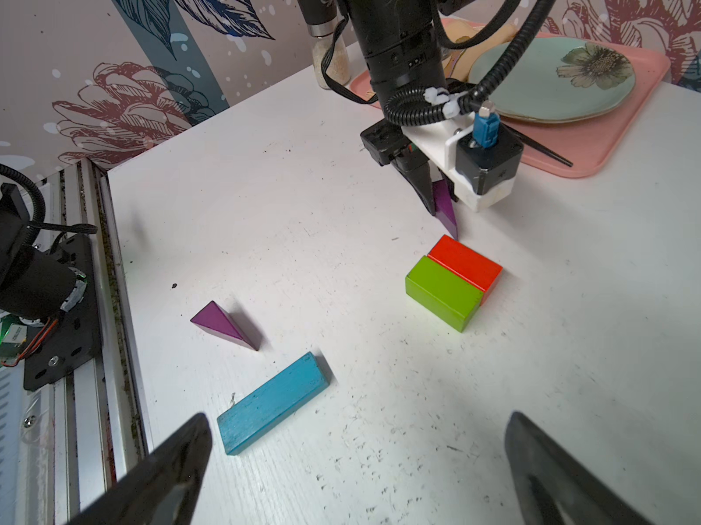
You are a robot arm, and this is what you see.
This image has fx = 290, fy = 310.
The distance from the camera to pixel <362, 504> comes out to 21.0 cm.
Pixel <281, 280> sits 32.5 cm from the camera.
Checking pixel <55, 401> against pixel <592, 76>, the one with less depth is pixel <55, 401>.
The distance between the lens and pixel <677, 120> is 33.5 cm.
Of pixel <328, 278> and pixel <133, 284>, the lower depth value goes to pixel <328, 278>.
